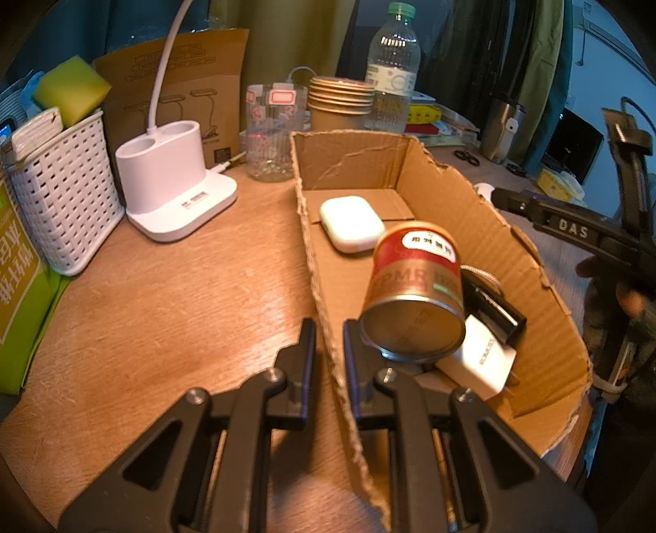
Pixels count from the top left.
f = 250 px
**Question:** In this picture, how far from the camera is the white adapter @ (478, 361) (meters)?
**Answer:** 0.110 meters.

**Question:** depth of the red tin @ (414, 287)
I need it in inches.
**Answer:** 4.0 inches.

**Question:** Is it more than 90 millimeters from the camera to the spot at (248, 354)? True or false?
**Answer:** True.

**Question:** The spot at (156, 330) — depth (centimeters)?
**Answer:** 13.0 centimeters.

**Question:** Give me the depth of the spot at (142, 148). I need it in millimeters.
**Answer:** 167 millimeters.

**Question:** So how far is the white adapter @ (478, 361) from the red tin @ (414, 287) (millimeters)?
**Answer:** 62 millimeters.

